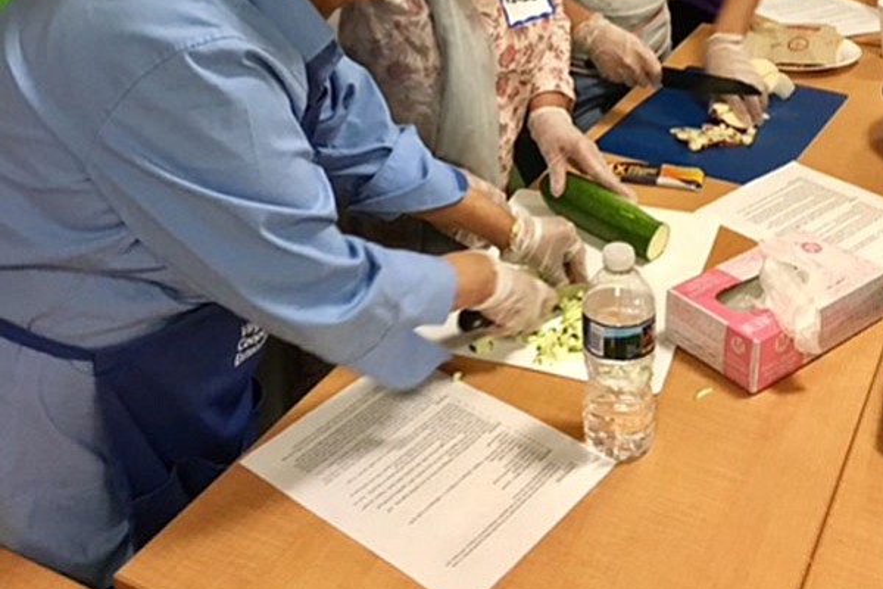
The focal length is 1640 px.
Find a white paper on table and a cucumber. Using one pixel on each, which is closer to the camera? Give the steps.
White paper on table: at (433, 479), depth ≈ 146.6 cm
Cucumber: at (608, 215), depth ≈ 180.3 cm
Compare the depths: 146.6 < 180.3
Answer: white paper on table
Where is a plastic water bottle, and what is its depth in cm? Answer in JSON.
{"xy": [618, 357], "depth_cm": 145.1}
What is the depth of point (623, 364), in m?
1.457
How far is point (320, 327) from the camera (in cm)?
140.4
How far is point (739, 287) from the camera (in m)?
1.639
